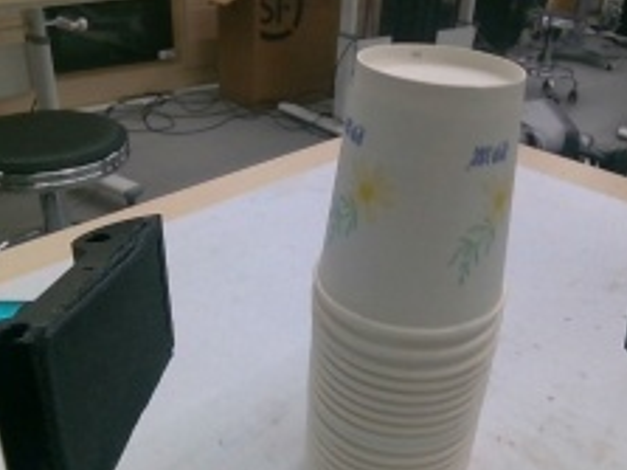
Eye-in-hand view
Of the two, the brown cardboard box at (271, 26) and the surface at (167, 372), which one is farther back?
When the brown cardboard box at (271, 26) and the surface at (167, 372) are compared by camera distance, the farther is the brown cardboard box at (271, 26).

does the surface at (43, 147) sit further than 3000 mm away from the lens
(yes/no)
no

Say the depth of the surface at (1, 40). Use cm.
Relative to the camera, the surface at (1, 40) sits at a depth of 190.2 cm.

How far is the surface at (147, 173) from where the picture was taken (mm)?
The camera sees the surface at (147, 173) at a depth of 2098 mm.

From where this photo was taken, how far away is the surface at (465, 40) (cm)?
The surface at (465, 40) appears at a camera distance of 263.8 cm.

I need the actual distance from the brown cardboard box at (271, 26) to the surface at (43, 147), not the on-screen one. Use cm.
The segment joining the brown cardboard box at (271, 26) and the surface at (43, 147) has a length of 159.7 cm.

